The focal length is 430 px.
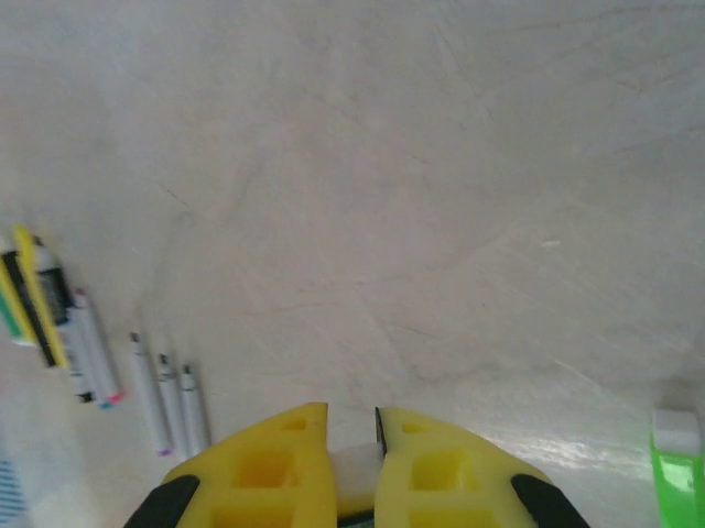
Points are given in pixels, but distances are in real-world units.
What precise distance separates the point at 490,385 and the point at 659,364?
0.05m

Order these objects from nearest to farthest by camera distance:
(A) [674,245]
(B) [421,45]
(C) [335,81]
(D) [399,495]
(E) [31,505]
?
(D) [399,495]
(A) [674,245]
(B) [421,45]
(C) [335,81]
(E) [31,505]

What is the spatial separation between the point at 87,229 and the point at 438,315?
0.25 m

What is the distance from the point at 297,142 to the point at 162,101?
0.09 m

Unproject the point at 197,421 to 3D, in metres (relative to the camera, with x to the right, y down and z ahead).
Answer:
(-0.092, 0.096, 0.265)

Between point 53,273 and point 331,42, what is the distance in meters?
0.29

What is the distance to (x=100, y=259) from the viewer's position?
0.949ft

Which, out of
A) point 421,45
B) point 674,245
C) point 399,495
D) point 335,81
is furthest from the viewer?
point 335,81

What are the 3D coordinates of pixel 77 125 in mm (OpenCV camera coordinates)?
(-167, -86, 265)

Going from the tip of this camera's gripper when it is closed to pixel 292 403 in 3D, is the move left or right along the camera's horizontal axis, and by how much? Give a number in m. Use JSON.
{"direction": "left", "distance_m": 0.028}

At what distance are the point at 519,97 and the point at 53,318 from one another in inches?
13.84

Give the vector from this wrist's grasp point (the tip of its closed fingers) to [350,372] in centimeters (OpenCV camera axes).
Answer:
(0.0, 1.1, 9.3)

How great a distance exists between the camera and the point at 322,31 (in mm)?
153

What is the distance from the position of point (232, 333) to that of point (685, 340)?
18.8 cm

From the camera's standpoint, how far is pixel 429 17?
131 mm

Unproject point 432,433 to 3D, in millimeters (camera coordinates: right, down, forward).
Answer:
(15, 30, 76)

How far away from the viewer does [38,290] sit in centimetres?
33.1

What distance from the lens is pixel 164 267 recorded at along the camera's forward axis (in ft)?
0.81

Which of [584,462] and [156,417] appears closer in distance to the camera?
[584,462]

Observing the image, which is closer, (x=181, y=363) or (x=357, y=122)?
(x=357, y=122)

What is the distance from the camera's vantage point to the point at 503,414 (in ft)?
0.49

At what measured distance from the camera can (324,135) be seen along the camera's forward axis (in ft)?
0.54

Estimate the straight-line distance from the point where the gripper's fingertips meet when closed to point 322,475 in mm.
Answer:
28

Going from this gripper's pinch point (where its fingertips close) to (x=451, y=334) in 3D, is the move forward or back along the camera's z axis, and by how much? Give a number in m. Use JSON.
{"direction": "forward", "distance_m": 0.061}

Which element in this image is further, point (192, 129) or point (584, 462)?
point (192, 129)

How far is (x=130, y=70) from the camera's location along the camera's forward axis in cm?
22.1

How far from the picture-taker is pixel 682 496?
11.3 centimetres
